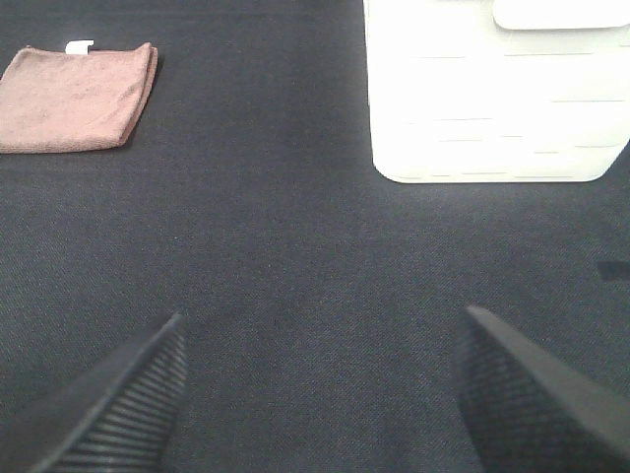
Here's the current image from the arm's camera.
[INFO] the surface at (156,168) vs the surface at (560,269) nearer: the surface at (560,269)
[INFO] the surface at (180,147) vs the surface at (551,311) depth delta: 12 centimetres
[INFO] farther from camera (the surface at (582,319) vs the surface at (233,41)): the surface at (233,41)
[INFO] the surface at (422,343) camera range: 37 centimetres
